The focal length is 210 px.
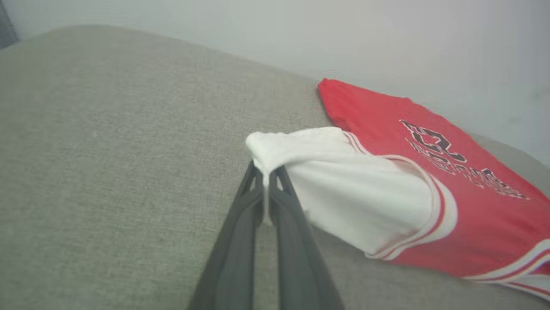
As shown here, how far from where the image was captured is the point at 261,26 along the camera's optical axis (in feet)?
1.583

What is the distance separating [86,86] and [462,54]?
740mm

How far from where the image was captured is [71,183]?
0.140m

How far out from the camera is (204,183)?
0.545 ft

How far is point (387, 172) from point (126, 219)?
165mm

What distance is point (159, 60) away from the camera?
0.279 metres

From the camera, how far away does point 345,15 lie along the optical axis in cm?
46.0

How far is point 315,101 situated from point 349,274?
0.223 meters

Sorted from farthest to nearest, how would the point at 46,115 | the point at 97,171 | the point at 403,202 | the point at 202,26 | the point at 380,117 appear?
the point at 202,26
the point at 380,117
the point at 46,115
the point at 97,171
the point at 403,202

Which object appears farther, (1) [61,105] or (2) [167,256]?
(1) [61,105]

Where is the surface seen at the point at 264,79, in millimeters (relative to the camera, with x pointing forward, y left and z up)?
(314, 15, 103)

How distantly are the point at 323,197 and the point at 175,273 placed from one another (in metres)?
0.098

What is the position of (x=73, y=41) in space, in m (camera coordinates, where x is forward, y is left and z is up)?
(0.272, 0.273, 0.146)

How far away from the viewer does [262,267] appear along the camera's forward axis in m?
0.136

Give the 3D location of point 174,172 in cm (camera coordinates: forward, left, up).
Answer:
(16.6, 7.8, -1.9)

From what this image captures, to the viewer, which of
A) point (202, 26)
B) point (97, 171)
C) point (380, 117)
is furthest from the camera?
point (202, 26)

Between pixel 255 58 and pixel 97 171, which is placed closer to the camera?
pixel 97 171

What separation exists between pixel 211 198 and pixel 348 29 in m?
0.497

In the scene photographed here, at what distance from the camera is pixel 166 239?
133mm

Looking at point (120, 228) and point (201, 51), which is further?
point (201, 51)

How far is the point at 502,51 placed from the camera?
0.486 metres

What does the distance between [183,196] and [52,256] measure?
0.078m

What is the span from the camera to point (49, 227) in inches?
4.72
